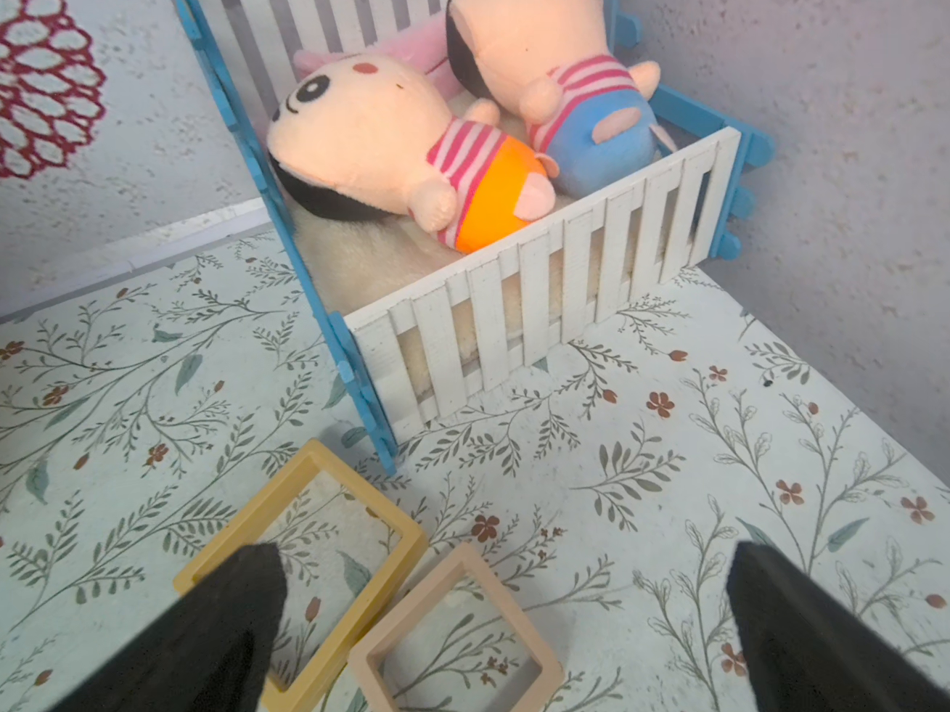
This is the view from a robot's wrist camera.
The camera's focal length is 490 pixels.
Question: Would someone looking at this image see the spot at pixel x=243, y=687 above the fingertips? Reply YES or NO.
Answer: NO.

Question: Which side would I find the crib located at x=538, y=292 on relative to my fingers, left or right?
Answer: Right.

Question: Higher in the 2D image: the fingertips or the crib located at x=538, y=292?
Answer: The crib located at x=538, y=292.

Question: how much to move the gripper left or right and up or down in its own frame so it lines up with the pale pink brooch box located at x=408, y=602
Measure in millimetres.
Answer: Left 47 mm and down 134 mm.

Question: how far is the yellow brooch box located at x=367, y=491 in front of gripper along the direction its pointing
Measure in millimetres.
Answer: 129 mm.

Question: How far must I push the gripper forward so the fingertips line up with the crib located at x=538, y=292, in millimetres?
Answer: 200 mm.

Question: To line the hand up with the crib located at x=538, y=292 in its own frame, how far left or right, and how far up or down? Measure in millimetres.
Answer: Right 18 mm and down 40 mm.

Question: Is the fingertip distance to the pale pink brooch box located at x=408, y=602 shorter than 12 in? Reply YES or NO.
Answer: YES.

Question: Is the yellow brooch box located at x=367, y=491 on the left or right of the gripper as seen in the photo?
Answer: Left.

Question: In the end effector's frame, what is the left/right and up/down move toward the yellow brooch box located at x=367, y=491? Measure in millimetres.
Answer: Left 76 mm and down 117 mm.

